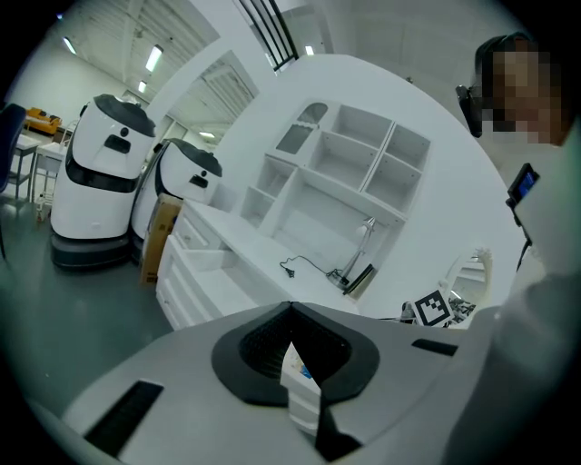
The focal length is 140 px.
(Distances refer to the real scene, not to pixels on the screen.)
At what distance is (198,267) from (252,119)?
176.9 centimetres

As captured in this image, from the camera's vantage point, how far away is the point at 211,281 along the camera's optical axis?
0.411 metres

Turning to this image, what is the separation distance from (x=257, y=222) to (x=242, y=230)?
1.180 ft

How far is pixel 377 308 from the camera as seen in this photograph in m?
0.569

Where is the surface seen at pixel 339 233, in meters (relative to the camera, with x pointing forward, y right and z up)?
(0.901, 0.339, 0.000)

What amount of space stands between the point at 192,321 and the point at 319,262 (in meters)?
0.805

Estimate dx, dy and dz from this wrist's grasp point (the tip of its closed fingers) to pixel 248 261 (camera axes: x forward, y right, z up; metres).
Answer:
(0.321, -0.141, -0.035)

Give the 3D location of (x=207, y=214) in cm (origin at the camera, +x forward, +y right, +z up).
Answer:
(59.8, -39.1, 9.2)

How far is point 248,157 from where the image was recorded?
126.1 cm

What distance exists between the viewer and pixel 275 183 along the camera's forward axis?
1.088 m

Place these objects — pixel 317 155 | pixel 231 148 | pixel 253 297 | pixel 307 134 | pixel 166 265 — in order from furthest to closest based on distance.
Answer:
pixel 231 148, pixel 317 155, pixel 307 134, pixel 253 297, pixel 166 265

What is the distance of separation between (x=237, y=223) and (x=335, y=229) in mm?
636

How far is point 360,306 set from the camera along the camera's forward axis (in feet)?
1.946

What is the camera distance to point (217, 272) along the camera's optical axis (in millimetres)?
469

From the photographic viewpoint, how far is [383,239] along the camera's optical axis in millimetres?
780

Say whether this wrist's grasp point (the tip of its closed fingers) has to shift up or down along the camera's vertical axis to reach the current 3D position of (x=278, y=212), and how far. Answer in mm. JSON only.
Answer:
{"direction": "up", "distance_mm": 194}

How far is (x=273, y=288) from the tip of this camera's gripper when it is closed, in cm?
33.4

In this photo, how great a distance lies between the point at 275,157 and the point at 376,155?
628 millimetres

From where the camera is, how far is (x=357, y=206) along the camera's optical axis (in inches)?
32.52

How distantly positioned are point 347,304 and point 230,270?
523 millimetres

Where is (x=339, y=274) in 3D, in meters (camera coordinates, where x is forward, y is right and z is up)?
(0.746, 0.286, -0.235)

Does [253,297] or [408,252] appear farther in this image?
[408,252]

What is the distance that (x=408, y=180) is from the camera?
660 mm

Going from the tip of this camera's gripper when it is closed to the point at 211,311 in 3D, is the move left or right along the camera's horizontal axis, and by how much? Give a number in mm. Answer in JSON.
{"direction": "left", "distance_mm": 157}

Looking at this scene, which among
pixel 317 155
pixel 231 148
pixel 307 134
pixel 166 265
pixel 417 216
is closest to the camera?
pixel 166 265

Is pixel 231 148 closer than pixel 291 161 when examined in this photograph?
No

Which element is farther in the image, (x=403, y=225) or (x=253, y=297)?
(x=403, y=225)
